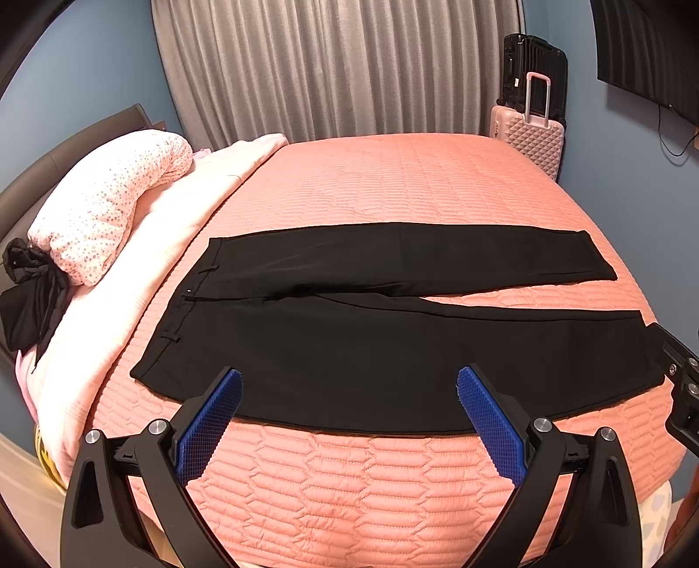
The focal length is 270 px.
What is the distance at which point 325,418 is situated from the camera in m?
0.296

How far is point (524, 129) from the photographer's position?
3.492ft

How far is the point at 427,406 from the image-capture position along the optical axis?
0.947 ft

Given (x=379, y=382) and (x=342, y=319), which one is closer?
(x=379, y=382)

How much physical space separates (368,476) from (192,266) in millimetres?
573

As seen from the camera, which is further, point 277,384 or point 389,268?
point 389,268

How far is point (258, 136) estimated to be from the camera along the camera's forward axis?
1.589 metres

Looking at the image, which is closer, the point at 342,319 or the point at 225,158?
the point at 342,319

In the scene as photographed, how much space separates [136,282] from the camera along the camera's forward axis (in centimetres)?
48.7

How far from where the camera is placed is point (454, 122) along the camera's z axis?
4.616 feet

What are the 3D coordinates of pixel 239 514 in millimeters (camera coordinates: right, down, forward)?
(-135, 258, 222)

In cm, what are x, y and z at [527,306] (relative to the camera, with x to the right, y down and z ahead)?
(28.6, 1.9, 38.4)

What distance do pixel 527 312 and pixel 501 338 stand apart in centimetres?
7.8

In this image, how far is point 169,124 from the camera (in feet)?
4.589

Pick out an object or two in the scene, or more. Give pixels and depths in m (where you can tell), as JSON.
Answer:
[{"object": "pink suitcase", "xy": [529, 140], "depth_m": 1.100}, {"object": "pink quilted bed", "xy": [393, 184], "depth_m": 0.728}, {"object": "pale pink blanket", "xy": [144, 245], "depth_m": 0.594}, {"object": "dotted pillow", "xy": [105, 206]}, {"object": "black suitcase", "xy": [533, 66]}, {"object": "black garment", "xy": [31, 297]}]

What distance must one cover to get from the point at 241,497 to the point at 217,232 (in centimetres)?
63.0

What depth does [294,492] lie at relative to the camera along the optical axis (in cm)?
24.5

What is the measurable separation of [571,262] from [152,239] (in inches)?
40.82
